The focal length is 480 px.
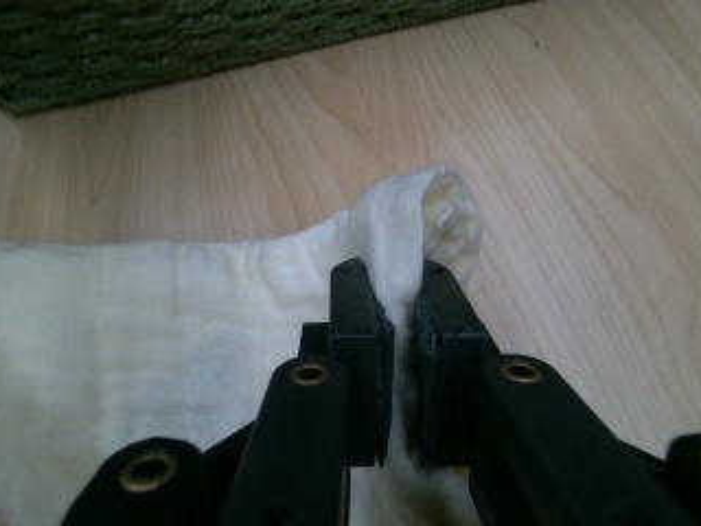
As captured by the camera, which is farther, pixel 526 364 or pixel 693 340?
pixel 693 340

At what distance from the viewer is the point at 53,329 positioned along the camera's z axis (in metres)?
0.12

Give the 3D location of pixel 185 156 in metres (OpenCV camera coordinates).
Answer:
(-0.080, -0.051, 0.229)

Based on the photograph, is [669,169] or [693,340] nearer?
[693,340]

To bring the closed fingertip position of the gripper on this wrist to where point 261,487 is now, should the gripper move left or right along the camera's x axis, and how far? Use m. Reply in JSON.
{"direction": "left", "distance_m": 0.017}

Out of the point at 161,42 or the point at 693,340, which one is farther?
the point at 161,42

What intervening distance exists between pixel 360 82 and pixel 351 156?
4.9 centimetres

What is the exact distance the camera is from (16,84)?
0.24 meters

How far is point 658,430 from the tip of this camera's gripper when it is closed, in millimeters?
115

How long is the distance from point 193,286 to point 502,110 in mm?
171

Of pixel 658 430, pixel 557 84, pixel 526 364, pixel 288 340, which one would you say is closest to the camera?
pixel 526 364

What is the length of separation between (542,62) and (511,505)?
23.2 centimetres

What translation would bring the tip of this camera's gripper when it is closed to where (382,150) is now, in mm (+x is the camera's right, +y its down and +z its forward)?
(7, -59, 109)

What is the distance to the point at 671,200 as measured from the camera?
0.20 meters

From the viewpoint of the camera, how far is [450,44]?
0.820 ft

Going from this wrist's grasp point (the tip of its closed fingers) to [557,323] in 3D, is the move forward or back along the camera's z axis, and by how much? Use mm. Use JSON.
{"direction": "forward", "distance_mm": 64}

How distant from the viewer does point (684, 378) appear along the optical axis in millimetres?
164

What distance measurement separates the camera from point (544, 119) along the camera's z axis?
0.728 ft

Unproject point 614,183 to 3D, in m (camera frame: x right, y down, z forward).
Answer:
(0.112, -0.034, 0.203)

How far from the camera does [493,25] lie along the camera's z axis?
0.833ft

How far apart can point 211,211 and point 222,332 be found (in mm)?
109

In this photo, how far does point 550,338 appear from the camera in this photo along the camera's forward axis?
17.4 centimetres

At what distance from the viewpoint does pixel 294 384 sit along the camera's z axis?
6.5cm

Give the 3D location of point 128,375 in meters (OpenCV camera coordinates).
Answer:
(-0.052, 0.026, 0.110)

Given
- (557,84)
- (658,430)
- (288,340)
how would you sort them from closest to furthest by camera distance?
(288,340)
(658,430)
(557,84)

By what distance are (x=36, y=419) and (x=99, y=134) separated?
0.594ft

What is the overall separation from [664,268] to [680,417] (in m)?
0.06
